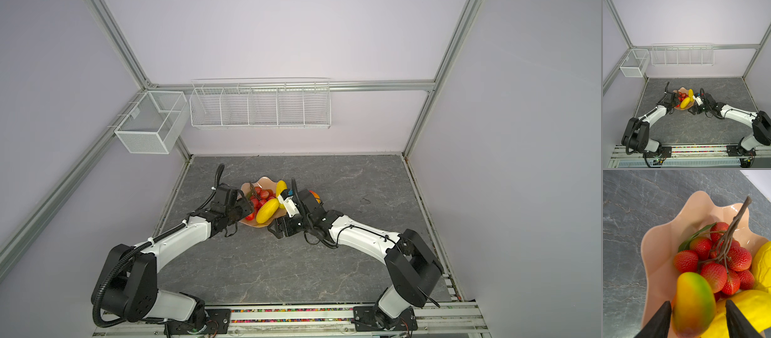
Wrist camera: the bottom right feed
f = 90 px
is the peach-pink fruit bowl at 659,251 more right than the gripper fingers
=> no
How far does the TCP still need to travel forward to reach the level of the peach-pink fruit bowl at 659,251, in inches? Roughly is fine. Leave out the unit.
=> 2
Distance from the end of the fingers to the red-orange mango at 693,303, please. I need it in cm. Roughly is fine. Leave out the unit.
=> 2
